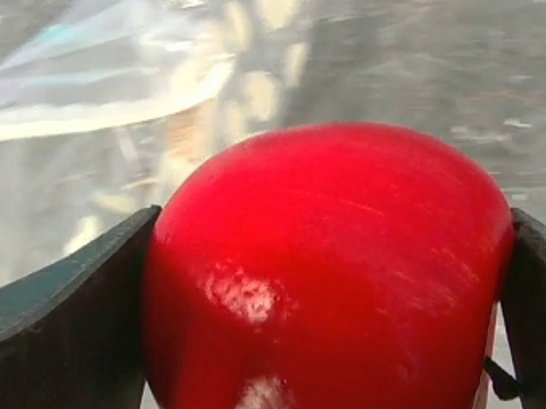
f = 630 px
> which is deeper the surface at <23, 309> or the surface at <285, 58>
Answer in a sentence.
The surface at <285, 58> is the farther one.
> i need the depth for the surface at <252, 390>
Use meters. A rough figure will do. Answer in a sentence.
The depth is 0.10 metres.
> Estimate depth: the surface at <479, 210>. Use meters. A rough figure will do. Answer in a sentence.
That's 0.11 metres.
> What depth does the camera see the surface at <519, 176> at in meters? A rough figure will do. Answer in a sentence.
It's roughly 0.34 metres from the lens.
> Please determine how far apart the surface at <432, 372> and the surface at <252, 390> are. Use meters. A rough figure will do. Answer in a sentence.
The distance is about 0.03 metres.
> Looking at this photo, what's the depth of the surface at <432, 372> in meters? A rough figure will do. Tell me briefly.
Maybe 0.10 metres.
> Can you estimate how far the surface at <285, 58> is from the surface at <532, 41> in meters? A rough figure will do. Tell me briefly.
Approximately 0.16 metres.
